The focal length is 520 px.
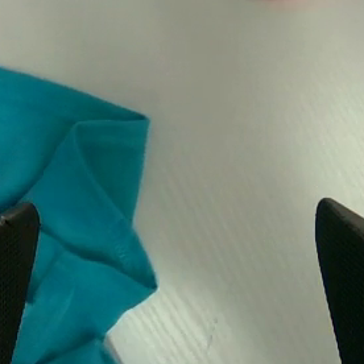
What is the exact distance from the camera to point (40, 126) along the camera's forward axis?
27.7cm

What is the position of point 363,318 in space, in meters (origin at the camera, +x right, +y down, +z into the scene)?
(0.040, 0.030, 0.115)

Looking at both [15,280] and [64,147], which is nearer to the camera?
[15,280]

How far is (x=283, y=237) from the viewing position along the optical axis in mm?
295

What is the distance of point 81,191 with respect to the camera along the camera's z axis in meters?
0.279

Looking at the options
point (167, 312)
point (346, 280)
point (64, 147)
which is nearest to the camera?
point (346, 280)

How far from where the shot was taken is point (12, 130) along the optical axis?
0.276m

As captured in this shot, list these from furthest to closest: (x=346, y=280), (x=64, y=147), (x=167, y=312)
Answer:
(x=167, y=312) > (x=64, y=147) > (x=346, y=280)

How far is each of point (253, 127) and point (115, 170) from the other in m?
0.080

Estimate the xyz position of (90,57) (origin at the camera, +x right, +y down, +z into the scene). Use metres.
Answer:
(-0.050, -0.068, 0.276)

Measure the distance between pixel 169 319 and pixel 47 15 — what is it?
182 mm

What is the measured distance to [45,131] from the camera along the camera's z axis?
0.909 feet

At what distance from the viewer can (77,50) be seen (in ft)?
0.903

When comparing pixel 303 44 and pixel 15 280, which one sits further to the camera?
pixel 303 44

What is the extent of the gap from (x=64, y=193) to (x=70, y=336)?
78 millimetres

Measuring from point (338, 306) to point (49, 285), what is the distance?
192mm

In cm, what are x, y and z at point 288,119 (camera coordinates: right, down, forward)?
(5.9, -3.5, 28.6)

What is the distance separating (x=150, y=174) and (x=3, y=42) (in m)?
0.107

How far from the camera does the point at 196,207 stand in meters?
0.291

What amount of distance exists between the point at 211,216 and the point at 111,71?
97 millimetres

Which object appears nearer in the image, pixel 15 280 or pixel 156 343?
pixel 15 280

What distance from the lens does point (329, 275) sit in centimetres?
14.1

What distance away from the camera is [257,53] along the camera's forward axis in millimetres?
280
